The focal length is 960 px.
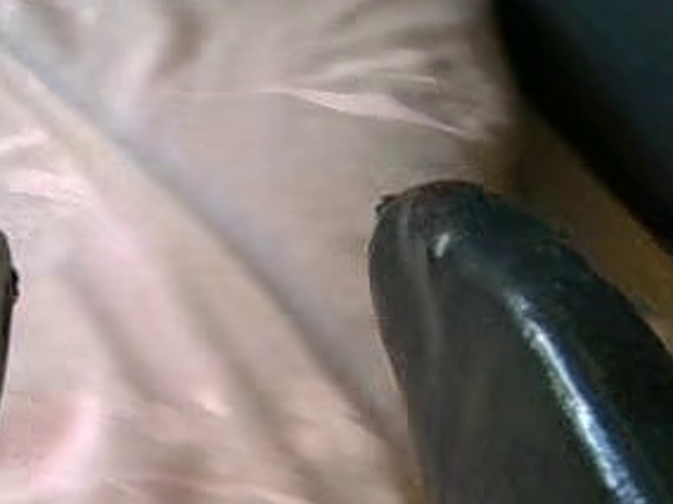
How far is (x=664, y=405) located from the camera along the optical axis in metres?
0.065

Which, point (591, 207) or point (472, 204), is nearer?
point (472, 204)

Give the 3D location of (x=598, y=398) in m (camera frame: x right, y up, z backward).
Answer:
(0.017, -0.010, -0.065)

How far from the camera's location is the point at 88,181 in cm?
43.8

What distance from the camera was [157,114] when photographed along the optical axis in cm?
47.7

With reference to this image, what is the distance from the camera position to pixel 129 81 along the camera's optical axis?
19.84 inches

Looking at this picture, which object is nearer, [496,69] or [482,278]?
[482,278]

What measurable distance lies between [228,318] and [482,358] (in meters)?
0.278

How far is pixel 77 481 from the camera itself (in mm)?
298

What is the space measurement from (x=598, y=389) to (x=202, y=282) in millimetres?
309

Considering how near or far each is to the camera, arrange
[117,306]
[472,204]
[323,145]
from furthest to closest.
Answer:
1. [323,145]
2. [117,306]
3. [472,204]

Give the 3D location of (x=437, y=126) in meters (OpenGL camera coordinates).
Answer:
(0.044, 0.056, -0.455)

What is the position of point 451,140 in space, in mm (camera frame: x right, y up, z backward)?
(49, 49, -450)

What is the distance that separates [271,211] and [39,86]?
0.184 meters

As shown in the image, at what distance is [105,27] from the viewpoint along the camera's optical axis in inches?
21.62

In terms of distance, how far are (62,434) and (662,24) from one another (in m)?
0.378

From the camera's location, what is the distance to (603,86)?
1.931 feet

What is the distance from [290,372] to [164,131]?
185 millimetres

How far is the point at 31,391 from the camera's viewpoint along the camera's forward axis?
0.335m

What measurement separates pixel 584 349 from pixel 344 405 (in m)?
0.246

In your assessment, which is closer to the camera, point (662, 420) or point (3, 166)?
point (662, 420)

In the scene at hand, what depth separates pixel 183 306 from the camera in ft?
1.175

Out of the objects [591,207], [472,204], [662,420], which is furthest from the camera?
[591,207]
